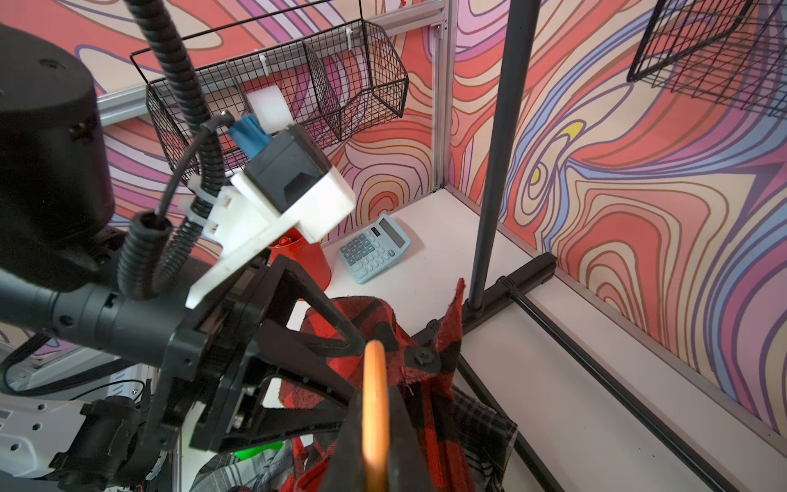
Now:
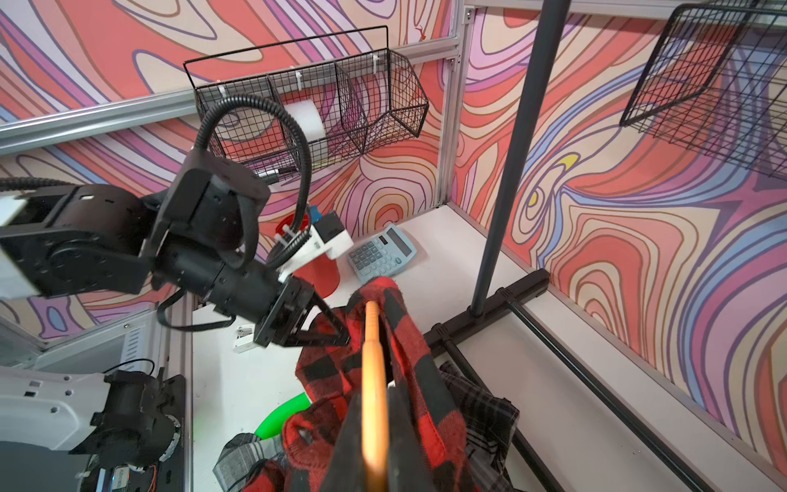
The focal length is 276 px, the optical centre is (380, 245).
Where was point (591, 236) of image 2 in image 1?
[601, 214]
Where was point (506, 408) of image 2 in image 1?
[500, 426]
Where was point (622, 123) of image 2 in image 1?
[631, 78]
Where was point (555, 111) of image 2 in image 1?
[556, 73]
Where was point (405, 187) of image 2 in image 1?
[398, 172]
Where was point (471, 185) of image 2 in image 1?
[469, 165]
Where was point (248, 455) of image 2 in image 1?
[223, 480]
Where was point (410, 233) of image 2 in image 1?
[405, 222]
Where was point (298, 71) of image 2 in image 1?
[262, 54]
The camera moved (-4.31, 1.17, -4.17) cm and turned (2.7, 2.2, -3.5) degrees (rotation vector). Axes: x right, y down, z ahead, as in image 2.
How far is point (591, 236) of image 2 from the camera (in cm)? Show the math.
In image 1: (601, 214)
Lens distortion: small
With the camera's turn undone = (601, 214) rotated by (-2.7, -2.2, 3.5) degrees = (585, 241)
Disparity in x = 585 - 591 = -6 px, too small to triangulate
Depth by eye: about 52.7 cm
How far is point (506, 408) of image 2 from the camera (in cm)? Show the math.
In image 1: (500, 426)
Lens distortion: small, but non-square pixels can throw off triangulation
Depth by eye: about 27.0 cm
